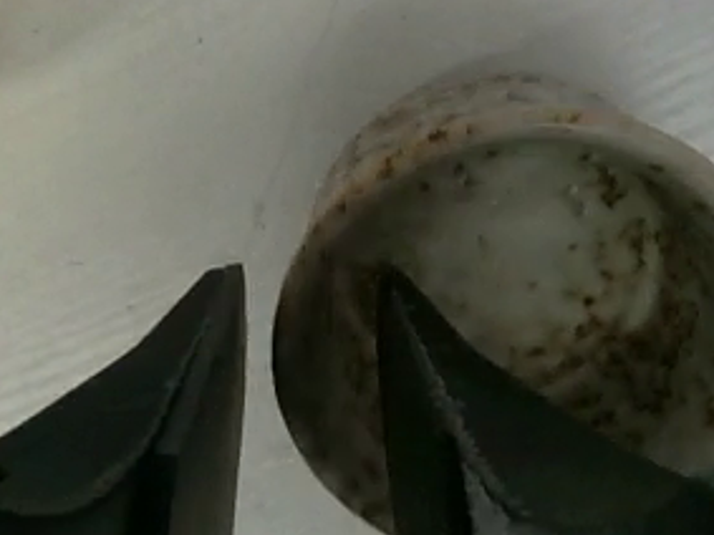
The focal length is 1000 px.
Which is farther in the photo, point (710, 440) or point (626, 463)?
point (710, 440)

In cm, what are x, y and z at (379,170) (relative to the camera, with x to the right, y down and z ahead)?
(0.3, -1.4, 13.9)

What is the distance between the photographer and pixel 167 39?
16.7 cm

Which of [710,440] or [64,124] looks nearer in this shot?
[710,440]

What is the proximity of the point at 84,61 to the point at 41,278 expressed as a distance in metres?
0.043

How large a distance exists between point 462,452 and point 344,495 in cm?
7.4

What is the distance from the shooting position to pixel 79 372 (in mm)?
191

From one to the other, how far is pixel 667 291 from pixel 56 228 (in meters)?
0.107

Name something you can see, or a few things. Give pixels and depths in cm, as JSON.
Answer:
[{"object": "speckled beige cup", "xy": [599, 261], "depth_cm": 16.8}]

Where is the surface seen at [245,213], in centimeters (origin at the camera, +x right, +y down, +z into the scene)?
(-2.0, -1.0, 17.8)

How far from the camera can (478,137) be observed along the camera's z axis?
134 mm

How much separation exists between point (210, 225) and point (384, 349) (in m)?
0.055

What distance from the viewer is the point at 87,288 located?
185 mm

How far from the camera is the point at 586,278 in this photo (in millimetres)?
169

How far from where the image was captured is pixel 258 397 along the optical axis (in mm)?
192

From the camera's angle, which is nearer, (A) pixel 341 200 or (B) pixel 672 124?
(A) pixel 341 200

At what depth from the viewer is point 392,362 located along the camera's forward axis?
129 mm

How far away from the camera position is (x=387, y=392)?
0.140m
